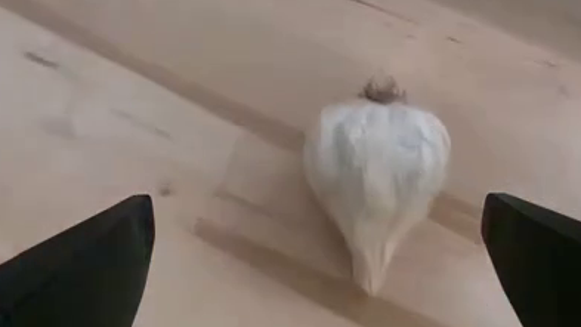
### Looking at this photo, what's the depth of the spot at (127, 289)?
92 mm.

### What's the spatial distance between the spot at (56, 58) and the spot at (182, 320)?
113 mm.

### What depth does the camera see the spot at (56, 58) at?
186 mm.

### How far is the spot at (28, 159) from where the picture was taken?
187 mm.

### Depth of the spot at (473, 36) from the viewer?
168 mm.

